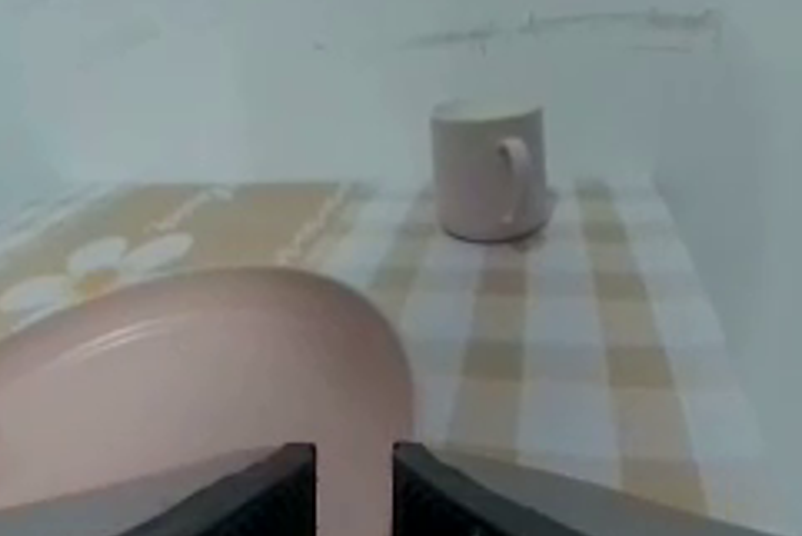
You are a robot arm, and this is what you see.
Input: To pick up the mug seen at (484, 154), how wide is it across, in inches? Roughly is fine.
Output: 3
